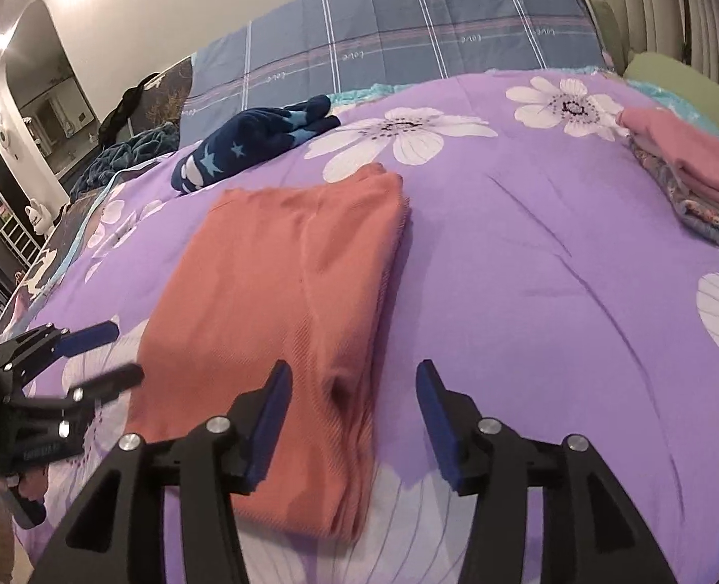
depth of the grey-blue checked pillow near (403, 32) - 68.9 centimetres.
direct distance the spot at pixel (335, 392)–the grey-blue checked pillow near (403, 32) - 100.5 centimetres.
farther from camera (the spot at pixel (199, 264) vs the spot at pixel (319, 511)) - The spot at pixel (199, 264).
camera-to-spot at pixel (560, 304) distance - 13.7 centimetres.
dist the spot at pixel (319, 511) to the spot at pixel (560, 304) - 15.2 centimetres.
range to the spot at pixel (335, 392) - 13.7 centimetres.
